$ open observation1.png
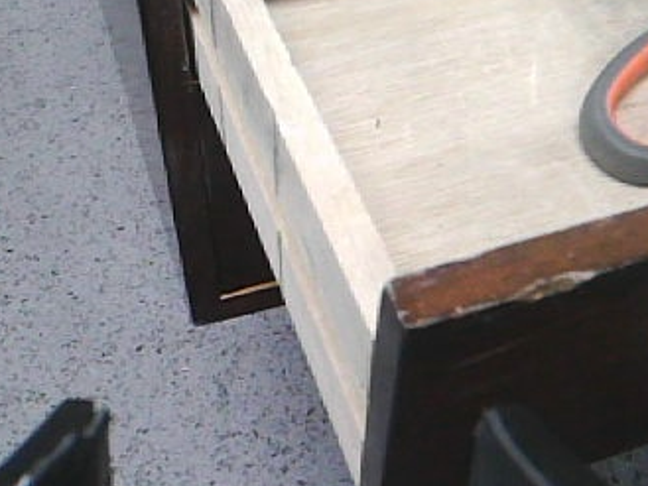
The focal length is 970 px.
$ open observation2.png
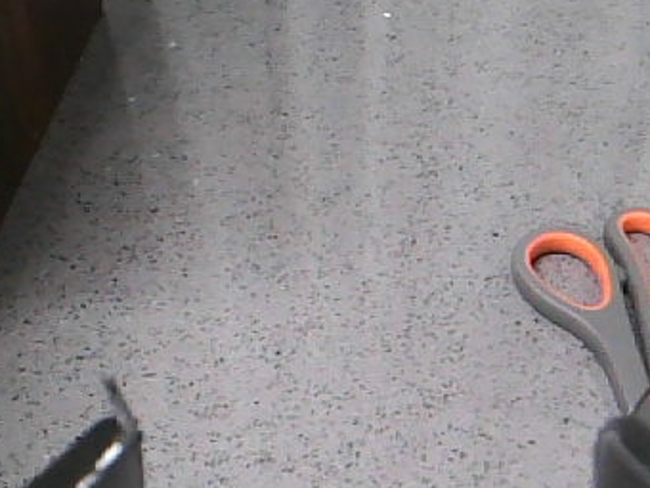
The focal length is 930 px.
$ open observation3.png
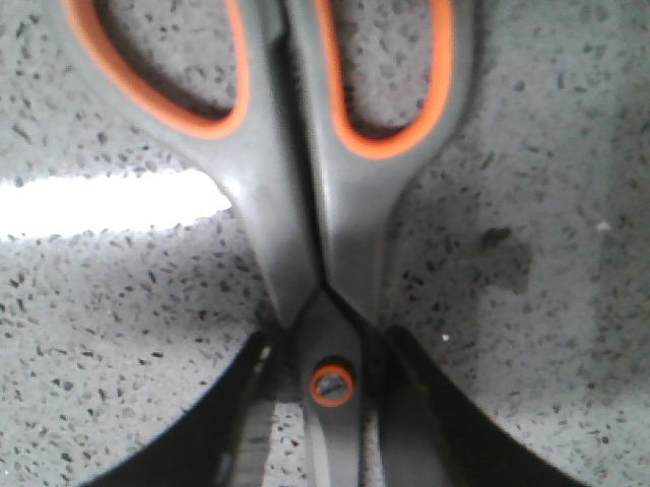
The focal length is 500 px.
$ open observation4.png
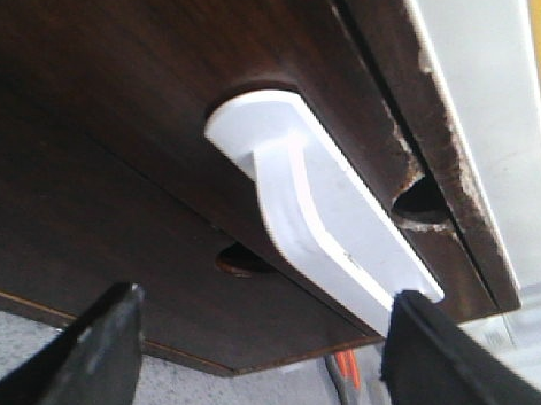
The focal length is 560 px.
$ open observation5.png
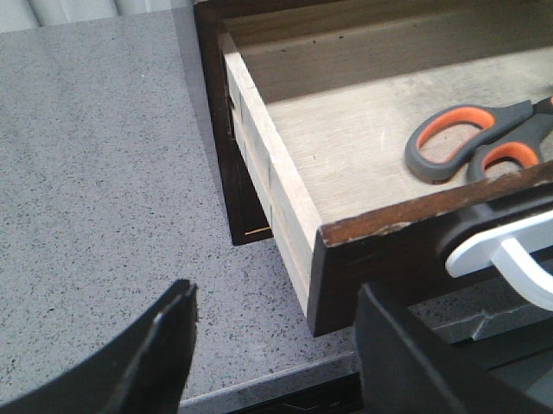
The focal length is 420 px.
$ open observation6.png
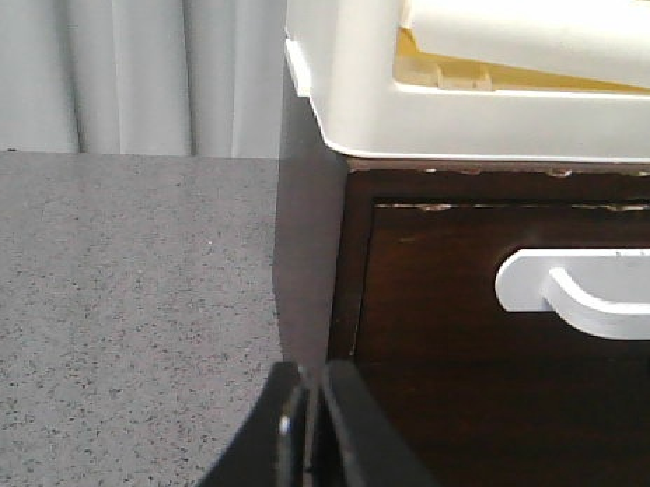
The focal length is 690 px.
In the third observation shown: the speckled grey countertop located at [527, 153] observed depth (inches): 4.3
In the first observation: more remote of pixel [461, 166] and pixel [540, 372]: pixel [461, 166]
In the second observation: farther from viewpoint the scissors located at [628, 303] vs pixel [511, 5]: pixel [511, 5]
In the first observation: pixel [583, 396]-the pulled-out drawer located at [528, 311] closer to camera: pulled-out drawer located at [528, 311]
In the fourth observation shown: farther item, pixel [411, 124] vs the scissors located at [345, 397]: scissors located at [345, 397]
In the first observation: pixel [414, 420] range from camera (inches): 6.5
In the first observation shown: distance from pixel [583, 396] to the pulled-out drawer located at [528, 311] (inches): 1.4
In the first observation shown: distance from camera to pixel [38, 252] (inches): 15.7
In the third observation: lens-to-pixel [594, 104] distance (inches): 4.2
